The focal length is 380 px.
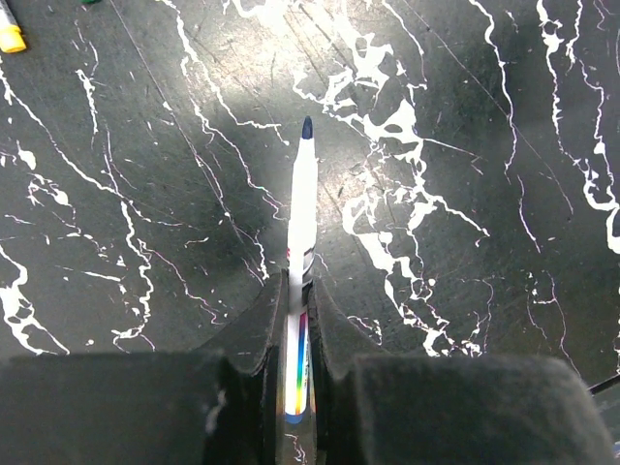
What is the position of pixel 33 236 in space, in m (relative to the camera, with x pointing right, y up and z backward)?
(-0.134, -0.001, -0.187)

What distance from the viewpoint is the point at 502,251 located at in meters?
0.23

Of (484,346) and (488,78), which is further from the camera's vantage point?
(484,346)

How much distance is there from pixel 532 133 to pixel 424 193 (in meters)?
0.07

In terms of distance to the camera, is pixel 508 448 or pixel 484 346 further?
pixel 484 346

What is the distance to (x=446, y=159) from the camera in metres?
0.21

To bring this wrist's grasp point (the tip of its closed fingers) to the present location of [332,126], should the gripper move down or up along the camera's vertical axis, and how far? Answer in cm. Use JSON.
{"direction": "up", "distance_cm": 7.3}

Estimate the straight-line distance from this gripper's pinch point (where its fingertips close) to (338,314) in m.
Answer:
0.05

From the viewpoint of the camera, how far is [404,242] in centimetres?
21.8

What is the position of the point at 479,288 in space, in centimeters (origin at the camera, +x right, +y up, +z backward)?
(10.9, -3.3, -23.5)

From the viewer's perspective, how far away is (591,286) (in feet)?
0.81

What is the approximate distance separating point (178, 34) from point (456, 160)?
0.501ft

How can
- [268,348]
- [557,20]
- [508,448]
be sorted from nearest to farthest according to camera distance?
[508,448], [268,348], [557,20]

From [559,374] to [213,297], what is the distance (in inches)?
7.61

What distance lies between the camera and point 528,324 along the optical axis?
0.25 metres

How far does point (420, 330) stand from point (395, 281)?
4.0 centimetres

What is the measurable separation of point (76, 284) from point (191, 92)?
11.6cm

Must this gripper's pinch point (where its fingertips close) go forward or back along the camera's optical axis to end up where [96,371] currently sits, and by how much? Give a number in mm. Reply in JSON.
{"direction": "back", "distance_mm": 116}

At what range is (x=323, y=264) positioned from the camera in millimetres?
215

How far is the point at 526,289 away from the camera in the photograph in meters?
0.24

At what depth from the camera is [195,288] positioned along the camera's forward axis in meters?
0.21

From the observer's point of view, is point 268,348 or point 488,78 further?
point 488,78

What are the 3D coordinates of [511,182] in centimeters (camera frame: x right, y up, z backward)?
(11.9, 3.0, -21.6)

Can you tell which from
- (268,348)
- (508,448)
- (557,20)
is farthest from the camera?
(557,20)

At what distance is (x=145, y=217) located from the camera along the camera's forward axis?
192 millimetres

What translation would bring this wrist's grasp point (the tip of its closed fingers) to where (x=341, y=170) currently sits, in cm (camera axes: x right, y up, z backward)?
(2.2, 5.3, -5.0)

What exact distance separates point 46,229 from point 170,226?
60 millimetres
